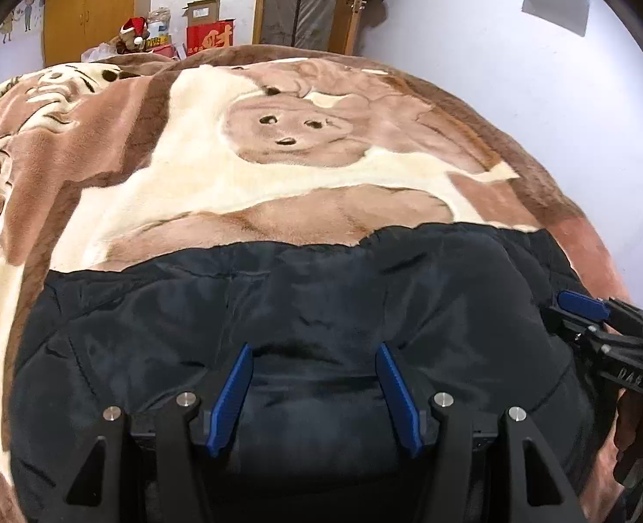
The surface at 237,132 and the black quilted jacket at 307,309 sit about 352 millimeters from each other.
Taking depth into account, the surface at 230,207 and the surface at 259,208 are 32 millimeters apart.
The surface at 420,395 is at a depth of 75 millimeters.
A straight line from the surface at 207,65 to the surface at 386,98 would be 524 millimeters long.
From the lens, the black quilted jacket at 307,309 is about 133 millimeters away.
The 3D distance between the surface at 256,321 and the surface at 420,395 comes to 86 millimeters.
